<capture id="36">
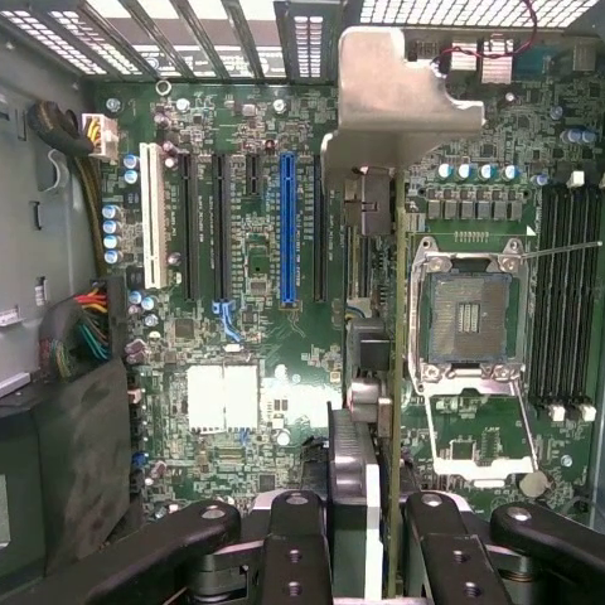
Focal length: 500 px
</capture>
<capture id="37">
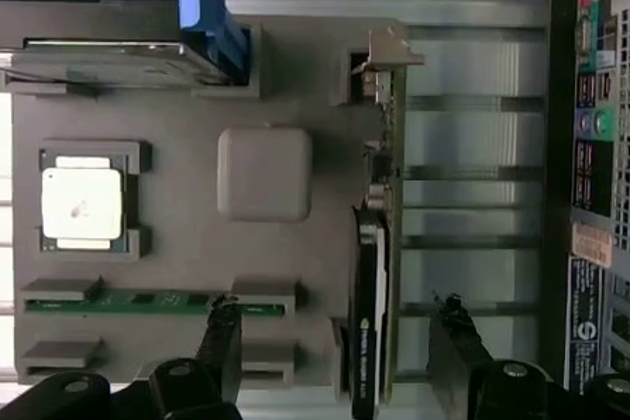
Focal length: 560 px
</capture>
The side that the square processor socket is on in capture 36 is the right.
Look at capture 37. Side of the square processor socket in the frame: left.
